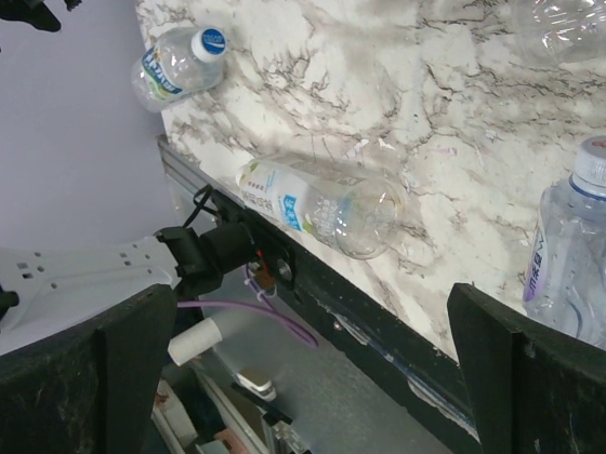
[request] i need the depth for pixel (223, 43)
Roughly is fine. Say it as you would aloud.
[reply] Four hundred sixty-eight millimetres
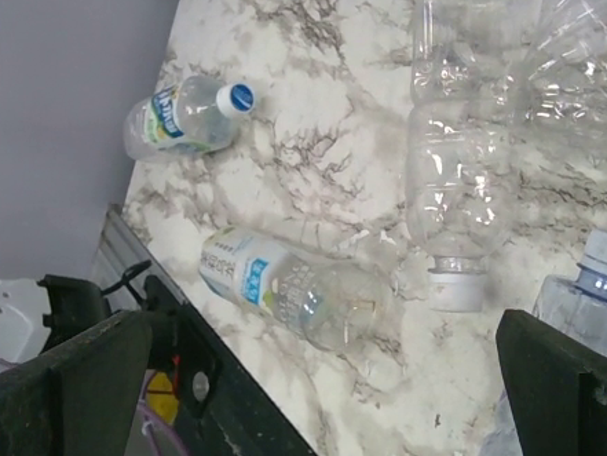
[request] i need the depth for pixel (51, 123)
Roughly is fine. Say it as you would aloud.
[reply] Seven hundred ninety millimetres
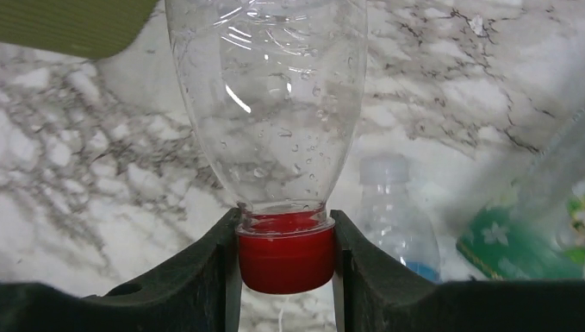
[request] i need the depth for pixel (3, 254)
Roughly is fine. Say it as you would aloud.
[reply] Three hundred sixty-nine millimetres
